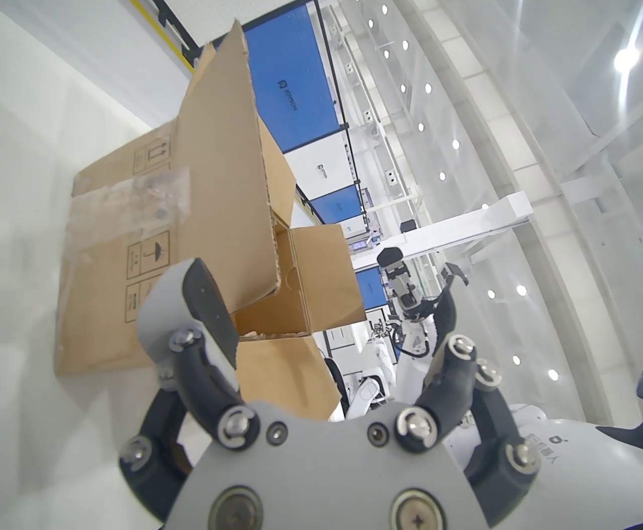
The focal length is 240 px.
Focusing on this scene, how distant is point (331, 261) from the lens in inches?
20.17

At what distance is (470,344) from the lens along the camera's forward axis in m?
0.081

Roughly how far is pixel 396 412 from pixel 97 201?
271mm

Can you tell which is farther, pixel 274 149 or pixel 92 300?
pixel 274 149

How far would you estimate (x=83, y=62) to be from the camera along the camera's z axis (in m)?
0.944

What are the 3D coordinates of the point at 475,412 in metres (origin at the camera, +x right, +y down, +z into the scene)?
(0.051, 0.050, 0.079)

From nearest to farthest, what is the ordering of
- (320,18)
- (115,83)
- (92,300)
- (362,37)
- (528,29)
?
(92,300)
(115,83)
(320,18)
(528,29)
(362,37)

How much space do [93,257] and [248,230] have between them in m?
0.193

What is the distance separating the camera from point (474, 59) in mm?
4368

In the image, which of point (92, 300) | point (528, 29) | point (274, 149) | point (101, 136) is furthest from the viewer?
point (528, 29)

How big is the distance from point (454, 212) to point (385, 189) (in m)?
1.789

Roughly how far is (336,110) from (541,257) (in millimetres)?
4241

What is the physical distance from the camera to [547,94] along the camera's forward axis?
11.129 ft

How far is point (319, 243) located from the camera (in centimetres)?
52.8

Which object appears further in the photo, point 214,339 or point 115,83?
point 115,83

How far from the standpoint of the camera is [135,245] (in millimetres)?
215

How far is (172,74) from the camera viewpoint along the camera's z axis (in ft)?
5.164

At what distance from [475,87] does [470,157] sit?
4.254 feet

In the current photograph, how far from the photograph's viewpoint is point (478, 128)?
4.548 meters

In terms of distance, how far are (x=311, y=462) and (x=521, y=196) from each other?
5183 mm

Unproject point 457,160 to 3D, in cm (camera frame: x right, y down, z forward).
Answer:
(288.9, -233.8, 524.6)

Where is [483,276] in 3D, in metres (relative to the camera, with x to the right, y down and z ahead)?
(3.910, 0.277, 5.932)
